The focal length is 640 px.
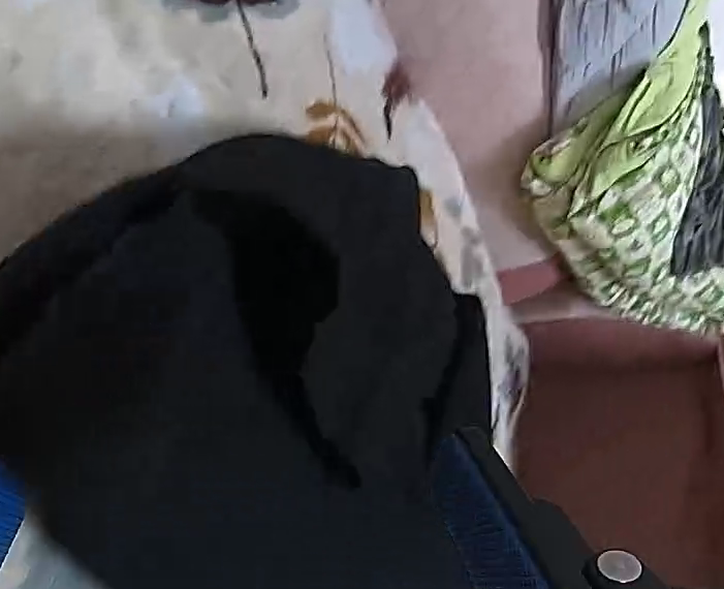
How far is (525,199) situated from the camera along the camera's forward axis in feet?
1.728

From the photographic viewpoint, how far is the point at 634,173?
510mm

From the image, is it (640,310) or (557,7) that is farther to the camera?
(640,310)

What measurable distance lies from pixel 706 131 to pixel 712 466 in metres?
0.577

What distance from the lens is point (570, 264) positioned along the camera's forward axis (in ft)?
1.960

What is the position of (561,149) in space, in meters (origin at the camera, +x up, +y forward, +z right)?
(0.113, 0.489, 0.165)

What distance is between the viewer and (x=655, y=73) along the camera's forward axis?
45.5cm

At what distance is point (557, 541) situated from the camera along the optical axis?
0.083 m

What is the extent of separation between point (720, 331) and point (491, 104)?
14.67 inches

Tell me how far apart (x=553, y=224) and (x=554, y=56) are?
16.4 cm

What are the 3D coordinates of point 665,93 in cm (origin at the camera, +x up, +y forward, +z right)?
(15.8, 46.7, 25.9)

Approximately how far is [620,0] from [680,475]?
2.398 ft

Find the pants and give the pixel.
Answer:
(233, 389)

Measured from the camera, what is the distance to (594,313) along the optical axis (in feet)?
2.157

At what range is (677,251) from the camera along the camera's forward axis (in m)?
0.567

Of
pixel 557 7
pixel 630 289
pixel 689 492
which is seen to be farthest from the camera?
pixel 689 492

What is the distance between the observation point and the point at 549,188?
1.694 ft
